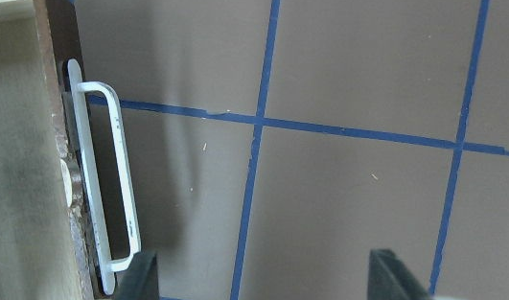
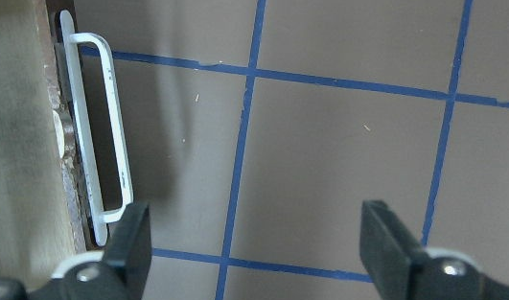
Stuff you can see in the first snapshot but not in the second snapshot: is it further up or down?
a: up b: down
a

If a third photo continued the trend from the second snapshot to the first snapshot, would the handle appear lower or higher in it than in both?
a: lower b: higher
a

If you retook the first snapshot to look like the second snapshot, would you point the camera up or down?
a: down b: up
a

